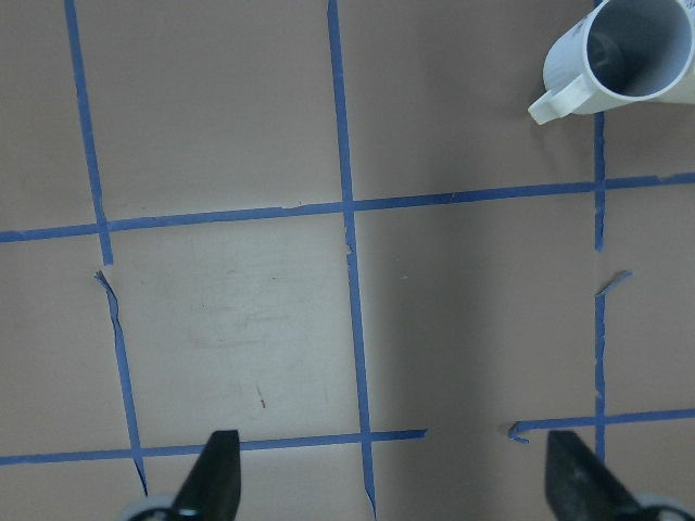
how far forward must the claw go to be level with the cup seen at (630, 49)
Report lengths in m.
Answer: 0.31
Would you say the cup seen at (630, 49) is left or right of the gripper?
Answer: right
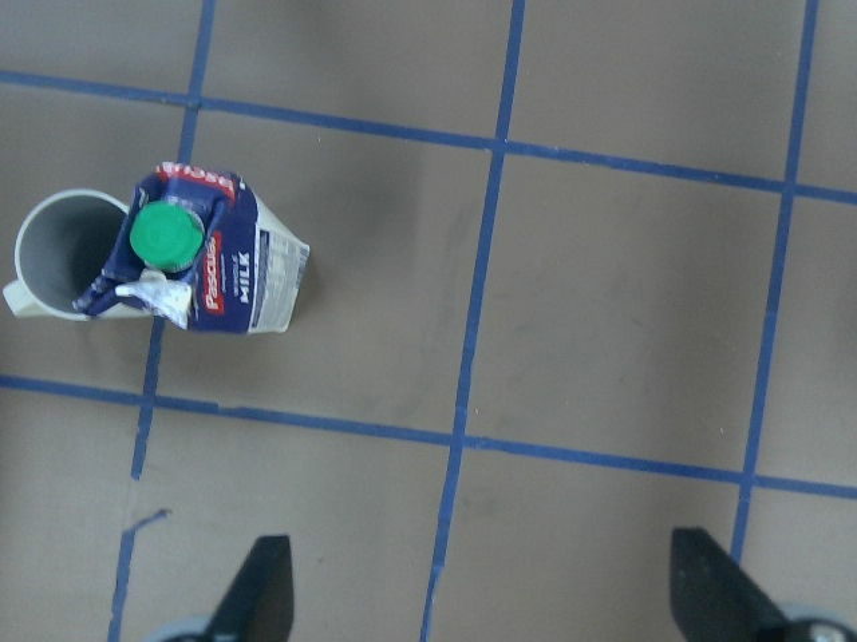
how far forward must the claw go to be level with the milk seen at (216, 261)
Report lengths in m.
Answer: 0.17
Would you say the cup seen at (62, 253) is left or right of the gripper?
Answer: left
